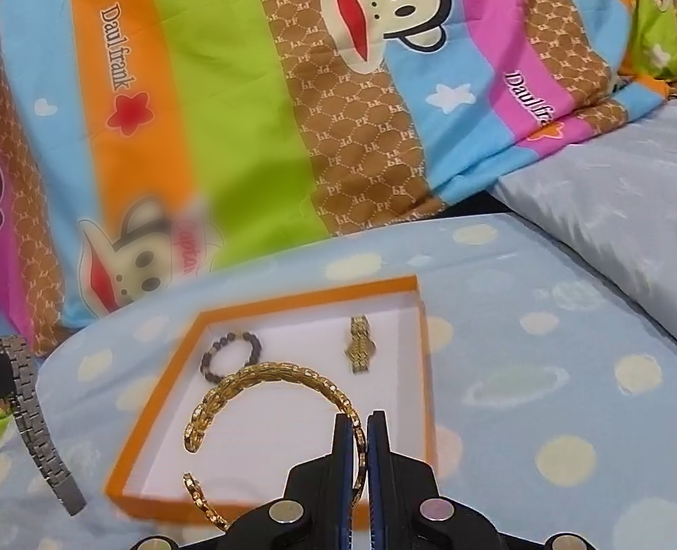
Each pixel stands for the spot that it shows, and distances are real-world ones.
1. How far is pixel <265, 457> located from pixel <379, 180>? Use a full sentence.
distance from pixel <265, 457> to pixel <379, 180> is roughly 355 mm
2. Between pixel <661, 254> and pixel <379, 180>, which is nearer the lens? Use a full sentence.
Between pixel <379, 180> and pixel <661, 254>, the one more in the foreground is pixel <661, 254>.
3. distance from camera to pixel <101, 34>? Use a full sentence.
From where the picture was taken, pixel <101, 34> is about 490 mm away.
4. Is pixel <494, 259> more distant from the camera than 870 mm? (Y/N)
N
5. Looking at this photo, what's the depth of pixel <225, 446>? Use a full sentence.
Along the camera's viewing axis, pixel <225, 446> is 279 mm out.
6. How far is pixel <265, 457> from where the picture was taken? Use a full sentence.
From the viewpoint of this photo, pixel <265, 457> is 263 mm away.
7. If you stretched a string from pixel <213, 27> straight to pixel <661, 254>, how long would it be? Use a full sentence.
The distance of pixel <213, 27> from pixel <661, 254> is about 603 mm.
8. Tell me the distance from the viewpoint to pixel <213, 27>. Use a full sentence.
Pixel <213, 27> sits 517 mm from the camera.
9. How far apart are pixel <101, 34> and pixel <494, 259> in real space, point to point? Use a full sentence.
The distance from pixel <101, 34> to pixel <494, 259> is 623 mm.
